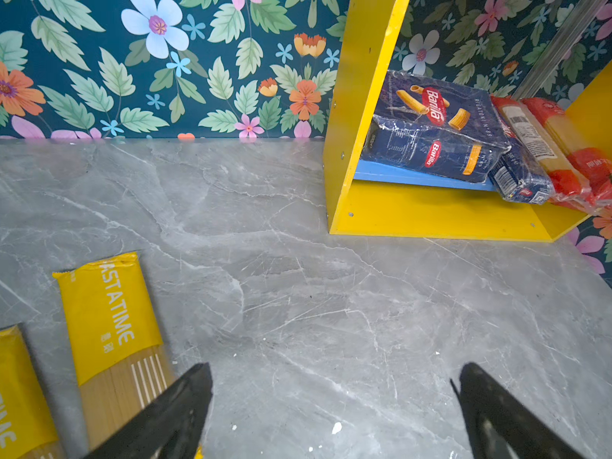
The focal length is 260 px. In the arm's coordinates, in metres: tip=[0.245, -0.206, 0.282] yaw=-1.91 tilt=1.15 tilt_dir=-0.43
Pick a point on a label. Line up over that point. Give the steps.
Label: pixel (108, 311)
Spot straight below the gripper: (289, 429)
Error right in the image ≈ -0.227 m
Error up in the image ≈ 0.105 m
Image right, in the arm's axes = (cos(yaw), sin(yaw)) = (cos(-1.91), sin(-1.91)) = (-0.333, -0.943)
Image up, in the arm's axes = (-sin(yaw), cos(yaw)) = (0.943, -0.333)
Move = error right × image right + error up × image up = -0.227 × (-0.333, -0.943) + 0.105 × (0.943, -0.333) = (0.175, 0.179) m
New position = tip + move = (0.245, -0.206) + (0.175, 0.179) = (0.420, -0.027) m
Distance to move = √(0.175² + 0.179²) = 0.250 m
Lined up before the move (within 0.02 m)? 0.250 ≥ 0.02, so no
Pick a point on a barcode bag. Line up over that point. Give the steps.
Barcode bag: pixel (121, 362)
Spot straight below the gripper: (289, 429)
Error right in the image ≈ -0.191 m
Error up in the image ≈ 0.055 m
Image right, in the arm's axes = (cos(yaw), sin(yaw)) = (cos(-1.91), sin(-1.91)) = (-0.333, -0.943)
Image up, in the arm's axes = (-sin(yaw), cos(yaw)) = (0.943, -0.333)
Move = error right × image right + error up × image up = -0.191 × (-0.333, -0.943) + 0.055 × (0.943, -0.333) = (0.115, 0.162) m
New position = tip + move = (0.245, -0.206) + (0.115, 0.162) = (0.360, -0.044) m
Distance to move = √(0.115² + 0.162²) = 0.199 m
Lined up before the move (within 0.02 m)? 0.199 ≥ 0.02, so no
